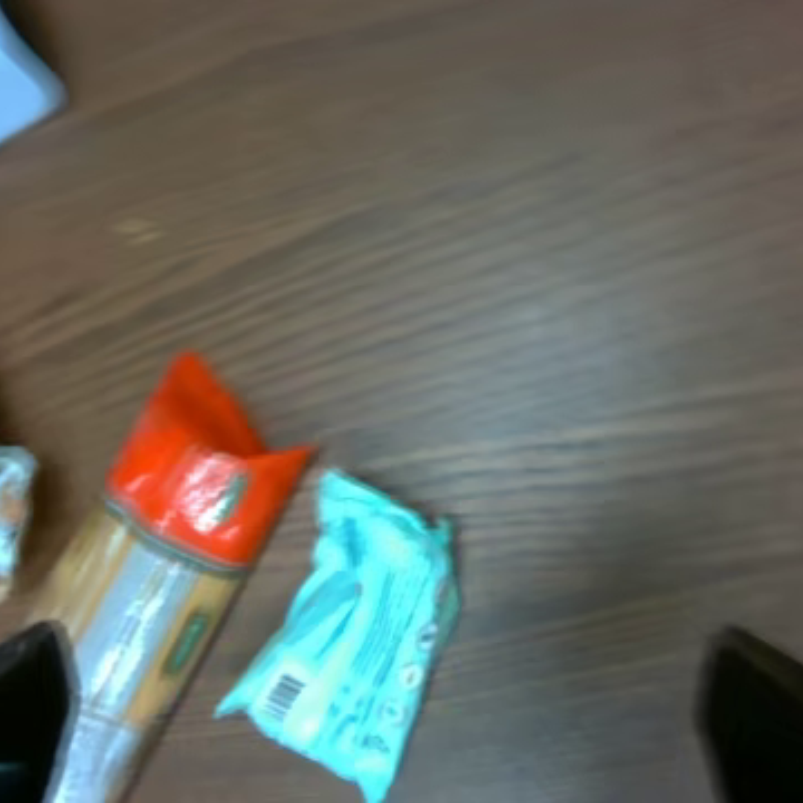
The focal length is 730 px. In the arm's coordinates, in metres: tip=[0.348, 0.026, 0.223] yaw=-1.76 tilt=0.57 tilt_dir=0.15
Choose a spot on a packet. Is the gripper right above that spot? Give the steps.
Packet: pixel (329, 692)
Spot straight below the gripper: (497, 530)
Error right in the picture ≈ -0.069 m
Error up in the picture ≈ -0.066 m
Picture right, in the arm's axes = (cos(yaw), sin(yaw)) = (cos(-1.76), sin(-1.76)) = (-0.188, -0.982)
Picture up, in the arm's axes = (-sin(yaw), cos(yaw)) = (0.982, -0.188)
Move = error right · picture right + error up · picture up = -0.069 · (-0.188, -0.982) + (-0.066) · (0.982, -0.188) = (-0.052, 0.080) m
Target = tip + move = (0.348, 0.026) + (-0.052, 0.080) = (0.296, 0.106) m
Length of the move = √((-0.052)² + 0.080²) = 0.095 m
Lined up (within 0.02 m)? 0.095 ≥ 0.02, so no
